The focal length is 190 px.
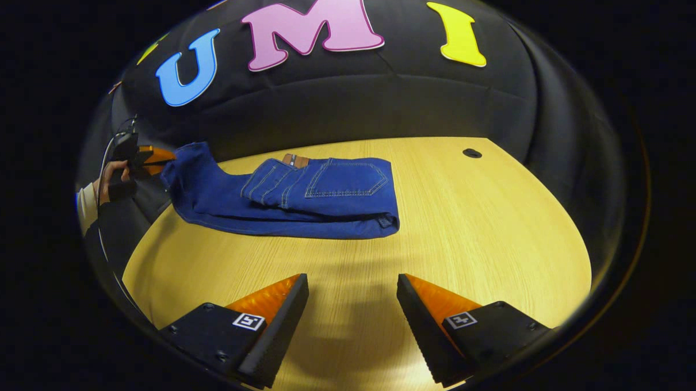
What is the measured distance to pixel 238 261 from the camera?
24.7 centimetres

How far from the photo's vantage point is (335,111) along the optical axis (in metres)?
0.482

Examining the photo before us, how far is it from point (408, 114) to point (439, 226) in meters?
0.399

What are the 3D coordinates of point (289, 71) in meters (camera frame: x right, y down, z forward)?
(-0.160, -0.383, 0.375)

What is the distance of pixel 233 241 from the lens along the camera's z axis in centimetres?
28.7

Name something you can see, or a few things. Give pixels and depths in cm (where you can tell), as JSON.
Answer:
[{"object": "wooden table", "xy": [484, 233], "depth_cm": 20.9}, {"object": "cuffs", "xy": [188, 158]}]

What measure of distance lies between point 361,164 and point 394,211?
13.5 centimetres

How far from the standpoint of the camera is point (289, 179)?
1.047 ft

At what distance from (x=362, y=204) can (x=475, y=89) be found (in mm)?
536

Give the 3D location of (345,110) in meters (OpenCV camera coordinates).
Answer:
(-0.007, -0.276, 0.479)

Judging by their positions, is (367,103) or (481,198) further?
(367,103)

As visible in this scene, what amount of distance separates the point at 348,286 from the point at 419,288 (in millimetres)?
109

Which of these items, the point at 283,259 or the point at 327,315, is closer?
the point at 327,315

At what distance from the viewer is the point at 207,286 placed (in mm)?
202

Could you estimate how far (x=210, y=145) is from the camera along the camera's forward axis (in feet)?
1.848

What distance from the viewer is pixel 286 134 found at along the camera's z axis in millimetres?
550

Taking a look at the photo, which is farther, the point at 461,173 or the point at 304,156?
the point at 304,156

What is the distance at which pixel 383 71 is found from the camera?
0.374 m
